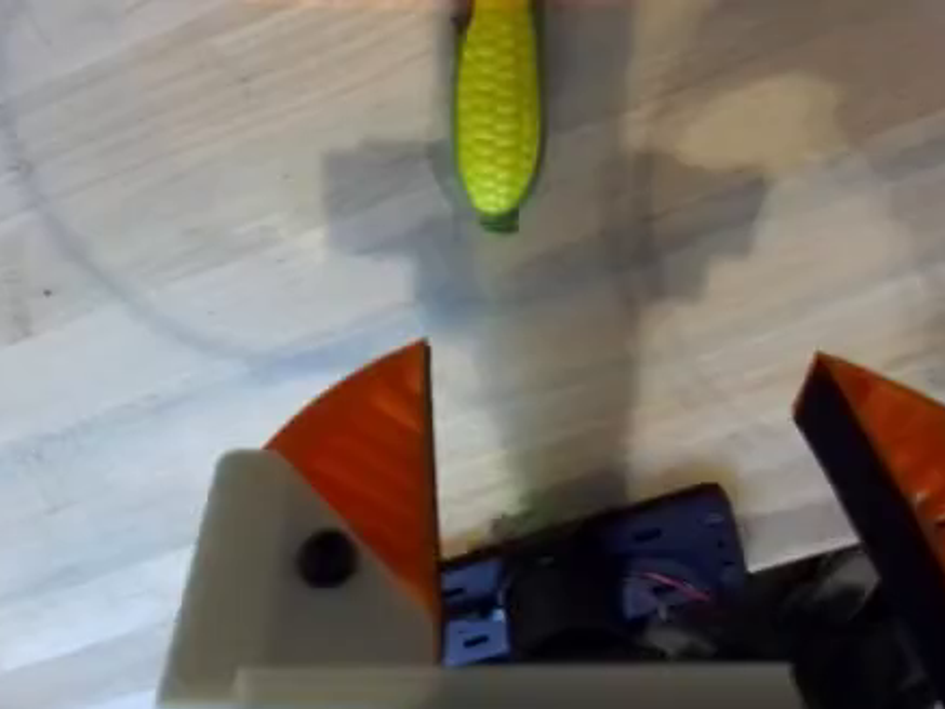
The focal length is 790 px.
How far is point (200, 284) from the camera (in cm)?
35.0
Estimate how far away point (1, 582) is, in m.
0.404
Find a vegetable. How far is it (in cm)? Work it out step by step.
Position in the image: (498, 100)
Edges: (450, 116), (543, 116)
Apparent size = 543 − 450 = 93 px
Actual size ≈ 3.6 cm
Distance from the camera = focal length × actual size ÷ apparent size = 790 × 3.6 ÷ 93 = 30.6 cm
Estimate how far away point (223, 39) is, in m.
0.317
